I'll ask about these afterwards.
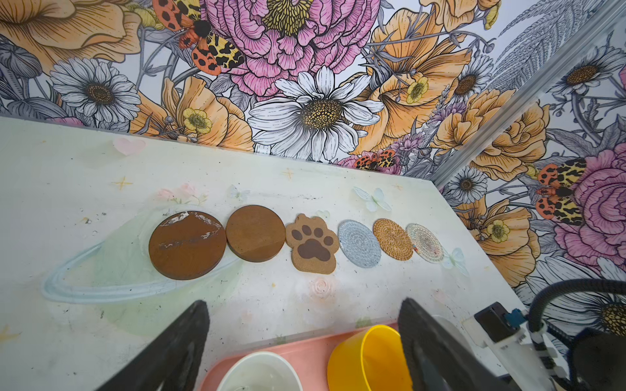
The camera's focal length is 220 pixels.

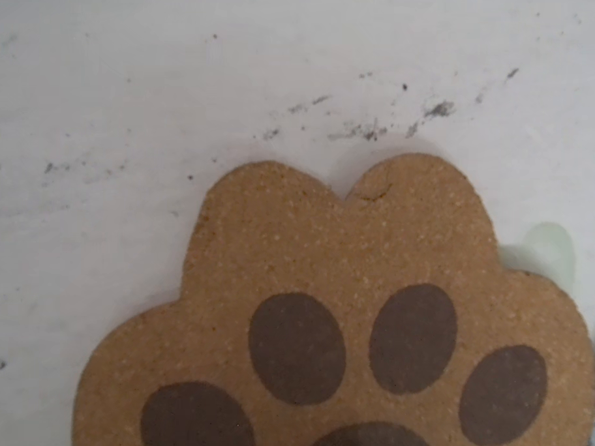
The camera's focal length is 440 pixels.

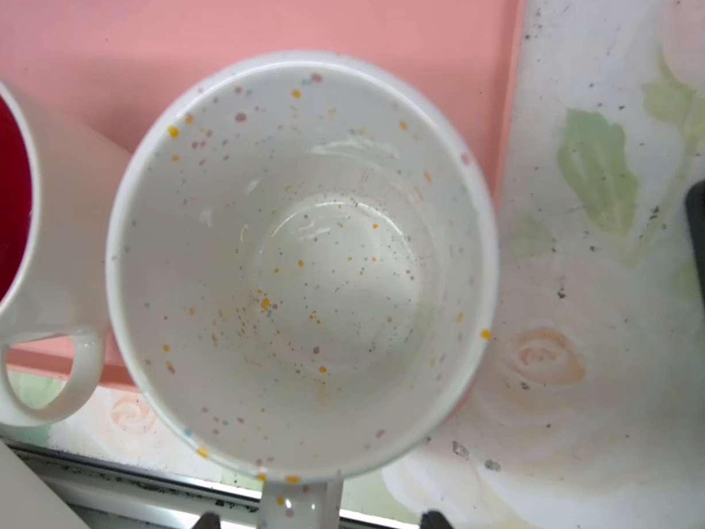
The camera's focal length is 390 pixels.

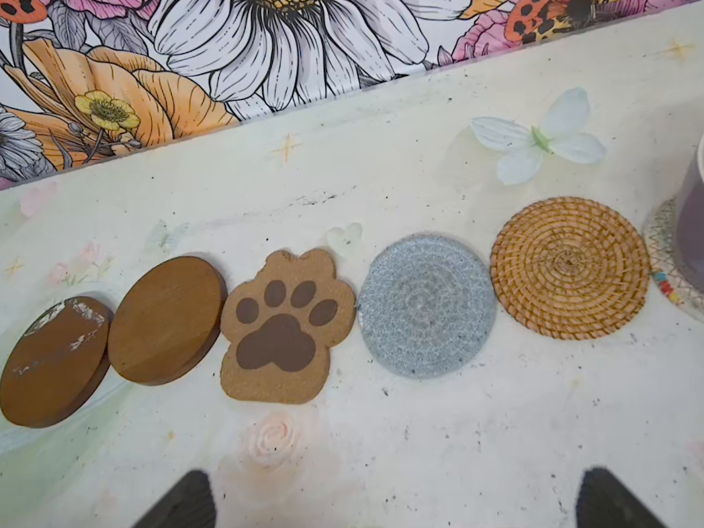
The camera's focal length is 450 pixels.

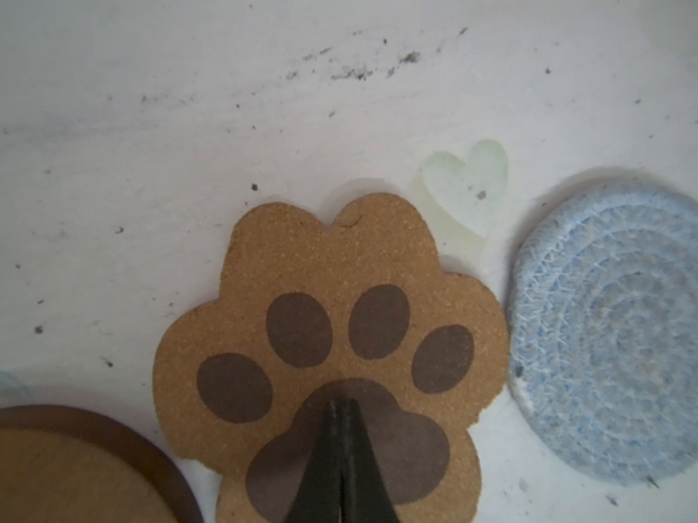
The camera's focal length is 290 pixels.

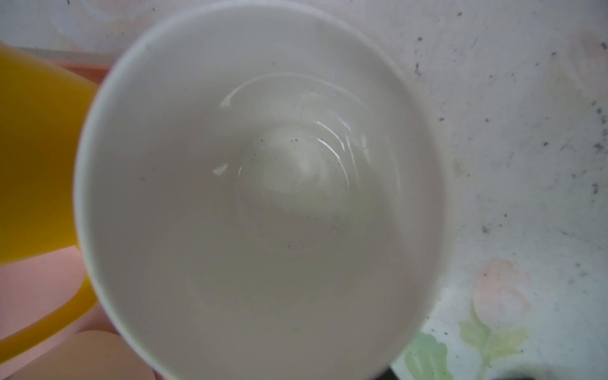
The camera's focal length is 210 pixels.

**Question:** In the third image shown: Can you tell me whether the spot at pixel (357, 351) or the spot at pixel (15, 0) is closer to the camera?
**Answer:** spot at pixel (357, 351)

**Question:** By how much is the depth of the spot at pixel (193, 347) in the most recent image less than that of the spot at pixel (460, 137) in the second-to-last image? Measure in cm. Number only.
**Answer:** 4.5

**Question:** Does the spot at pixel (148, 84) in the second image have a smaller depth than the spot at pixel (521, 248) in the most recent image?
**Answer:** Yes

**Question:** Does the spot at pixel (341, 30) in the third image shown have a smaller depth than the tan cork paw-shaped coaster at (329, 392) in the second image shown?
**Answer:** No

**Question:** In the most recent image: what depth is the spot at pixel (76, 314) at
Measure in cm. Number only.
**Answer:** 11.2

